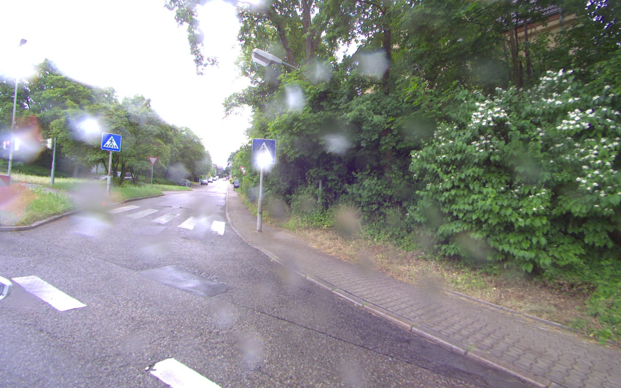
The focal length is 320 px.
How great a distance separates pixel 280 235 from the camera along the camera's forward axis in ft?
35.1

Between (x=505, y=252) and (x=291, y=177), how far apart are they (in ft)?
27.4

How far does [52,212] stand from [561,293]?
12.2m

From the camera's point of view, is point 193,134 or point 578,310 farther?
point 193,134

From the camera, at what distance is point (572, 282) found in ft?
16.9

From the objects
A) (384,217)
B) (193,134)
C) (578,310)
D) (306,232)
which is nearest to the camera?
(578,310)

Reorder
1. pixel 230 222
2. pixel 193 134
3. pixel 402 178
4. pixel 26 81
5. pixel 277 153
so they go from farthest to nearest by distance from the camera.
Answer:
pixel 193 134
pixel 26 81
pixel 230 222
pixel 277 153
pixel 402 178

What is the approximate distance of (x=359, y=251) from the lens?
27.2ft

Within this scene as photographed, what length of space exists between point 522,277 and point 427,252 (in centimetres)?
206

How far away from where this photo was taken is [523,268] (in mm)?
5633

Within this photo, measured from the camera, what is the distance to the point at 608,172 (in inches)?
171

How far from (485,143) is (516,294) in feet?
8.37

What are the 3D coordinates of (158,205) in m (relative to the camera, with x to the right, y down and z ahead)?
(-8.21, 0.16, 17.15)

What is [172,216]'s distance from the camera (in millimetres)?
13295

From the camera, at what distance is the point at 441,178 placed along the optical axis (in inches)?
265

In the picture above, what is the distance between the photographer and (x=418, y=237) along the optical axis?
26.4 ft

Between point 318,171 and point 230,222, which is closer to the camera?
point 318,171

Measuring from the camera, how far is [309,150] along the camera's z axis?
10978mm

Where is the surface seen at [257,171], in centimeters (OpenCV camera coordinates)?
(-270, -152, 1599)

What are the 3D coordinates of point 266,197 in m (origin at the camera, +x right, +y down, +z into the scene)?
(-2.31, -0.26, 16.45)

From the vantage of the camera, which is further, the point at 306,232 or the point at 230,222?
the point at 230,222

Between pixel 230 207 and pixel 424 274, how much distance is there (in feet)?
56.0

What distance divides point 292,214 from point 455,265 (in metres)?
7.21
